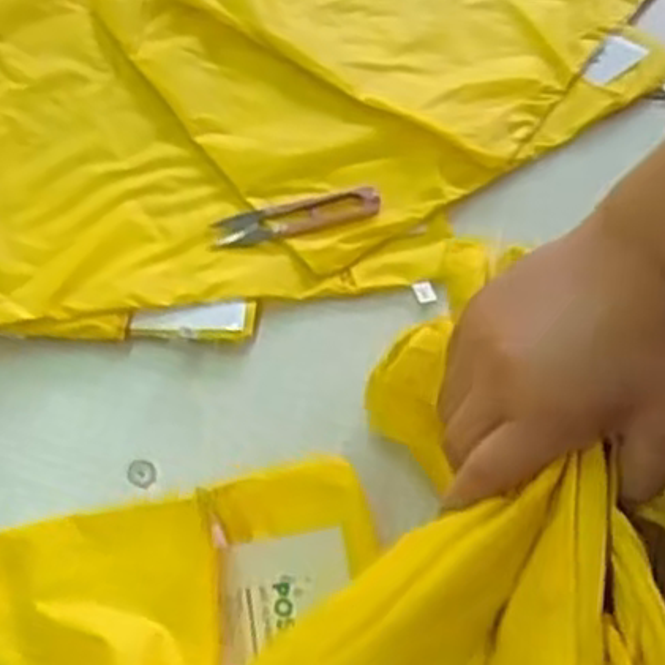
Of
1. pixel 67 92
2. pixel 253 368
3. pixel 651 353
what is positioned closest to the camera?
pixel 651 353

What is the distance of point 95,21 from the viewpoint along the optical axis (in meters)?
0.666

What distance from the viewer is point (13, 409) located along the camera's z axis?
53.4 cm

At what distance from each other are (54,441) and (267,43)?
1.001 feet

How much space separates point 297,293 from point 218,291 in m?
0.045

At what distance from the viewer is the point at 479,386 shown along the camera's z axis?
1.406ft

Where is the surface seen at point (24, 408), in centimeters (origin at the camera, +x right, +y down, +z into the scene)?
(-16.3, 4.0, 53.6)

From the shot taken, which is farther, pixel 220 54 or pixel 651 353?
pixel 220 54

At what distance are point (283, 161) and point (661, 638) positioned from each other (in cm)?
34.0

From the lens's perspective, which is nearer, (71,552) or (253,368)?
(71,552)

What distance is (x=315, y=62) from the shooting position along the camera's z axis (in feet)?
2.192

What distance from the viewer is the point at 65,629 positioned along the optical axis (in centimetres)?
46.5

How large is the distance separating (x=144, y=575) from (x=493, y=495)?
0.535ft

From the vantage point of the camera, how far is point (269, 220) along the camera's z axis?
60.3 cm

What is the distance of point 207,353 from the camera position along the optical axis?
0.560 metres

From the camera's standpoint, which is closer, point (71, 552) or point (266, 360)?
point (71, 552)

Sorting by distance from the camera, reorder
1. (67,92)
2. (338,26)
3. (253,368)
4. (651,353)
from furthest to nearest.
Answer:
(338,26)
(67,92)
(253,368)
(651,353)

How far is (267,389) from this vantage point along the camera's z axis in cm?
55.4

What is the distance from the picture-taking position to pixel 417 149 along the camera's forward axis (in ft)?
2.115

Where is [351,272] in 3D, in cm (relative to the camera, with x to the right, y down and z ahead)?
(1.0, -3.5, 59.5)

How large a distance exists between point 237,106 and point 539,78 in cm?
20.5

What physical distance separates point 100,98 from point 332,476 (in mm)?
296

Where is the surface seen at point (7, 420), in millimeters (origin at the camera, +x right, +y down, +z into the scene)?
(-170, 46, 531)
